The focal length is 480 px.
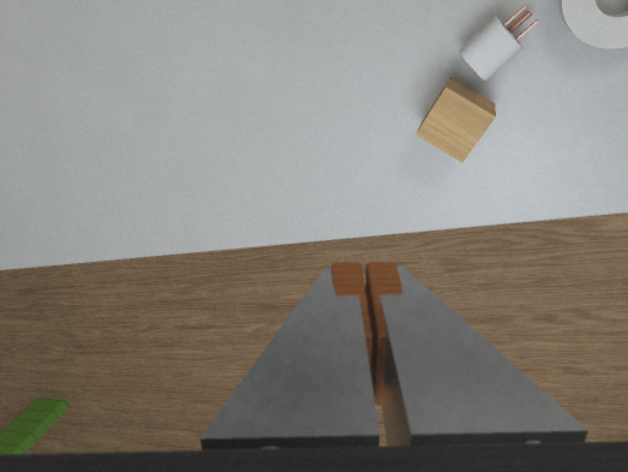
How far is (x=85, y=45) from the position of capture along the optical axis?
45.3cm

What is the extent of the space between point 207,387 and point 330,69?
5.386 feet

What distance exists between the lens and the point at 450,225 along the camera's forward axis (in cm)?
42.1

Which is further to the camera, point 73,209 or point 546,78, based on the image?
point 73,209

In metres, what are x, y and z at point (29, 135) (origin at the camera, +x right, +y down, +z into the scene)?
(-0.310, -0.111, 0.528)

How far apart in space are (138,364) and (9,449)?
63.4 cm

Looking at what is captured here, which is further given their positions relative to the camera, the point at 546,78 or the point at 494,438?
the point at 546,78

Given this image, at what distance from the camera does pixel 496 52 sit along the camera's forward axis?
319 mm

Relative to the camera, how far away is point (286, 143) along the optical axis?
43.4cm

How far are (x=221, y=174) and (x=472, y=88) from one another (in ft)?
0.811

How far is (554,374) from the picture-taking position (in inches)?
51.65

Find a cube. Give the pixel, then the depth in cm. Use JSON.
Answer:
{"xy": [456, 120], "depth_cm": 33.7}

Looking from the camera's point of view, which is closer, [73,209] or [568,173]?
[568,173]

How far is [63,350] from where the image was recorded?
1998 mm

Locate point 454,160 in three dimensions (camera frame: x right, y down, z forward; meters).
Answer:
(0.117, -0.063, 0.392)

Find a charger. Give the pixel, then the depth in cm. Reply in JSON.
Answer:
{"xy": [495, 45], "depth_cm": 31.7}

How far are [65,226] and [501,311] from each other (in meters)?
1.078

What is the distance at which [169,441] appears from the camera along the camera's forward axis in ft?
6.772

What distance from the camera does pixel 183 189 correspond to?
1.629ft
